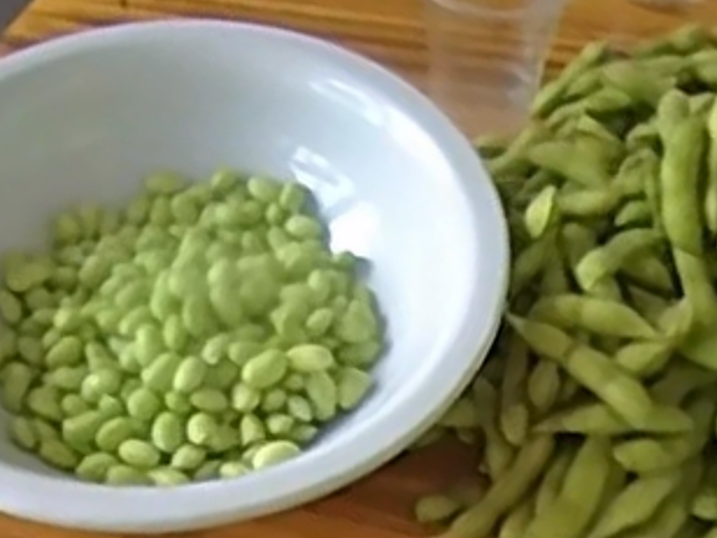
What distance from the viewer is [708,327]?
464mm

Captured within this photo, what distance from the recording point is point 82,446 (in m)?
0.46

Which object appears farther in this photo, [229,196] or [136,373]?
[229,196]

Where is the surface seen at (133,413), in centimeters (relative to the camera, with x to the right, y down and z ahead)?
(-7.4, 4.8, 45.9)

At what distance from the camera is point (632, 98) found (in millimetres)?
582

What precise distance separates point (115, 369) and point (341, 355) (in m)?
0.08

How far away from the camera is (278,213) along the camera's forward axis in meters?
0.54

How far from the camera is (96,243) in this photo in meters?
0.53

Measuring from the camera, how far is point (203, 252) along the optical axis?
20.05 inches

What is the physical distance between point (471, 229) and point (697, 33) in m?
0.22

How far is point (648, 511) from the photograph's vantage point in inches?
17.40

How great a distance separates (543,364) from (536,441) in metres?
0.03

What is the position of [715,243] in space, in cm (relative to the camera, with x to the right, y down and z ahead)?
(12.0, -0.9, 48.1)

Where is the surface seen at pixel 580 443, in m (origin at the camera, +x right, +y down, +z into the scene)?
(0.071, 0.056, 0.458)

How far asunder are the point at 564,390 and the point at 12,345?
0.19 meters

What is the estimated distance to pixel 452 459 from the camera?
484mm

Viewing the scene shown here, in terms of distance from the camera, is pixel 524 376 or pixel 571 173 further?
pixel 571 173

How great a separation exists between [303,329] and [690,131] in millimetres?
152

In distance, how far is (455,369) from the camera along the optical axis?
433mm

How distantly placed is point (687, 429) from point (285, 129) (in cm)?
19.3
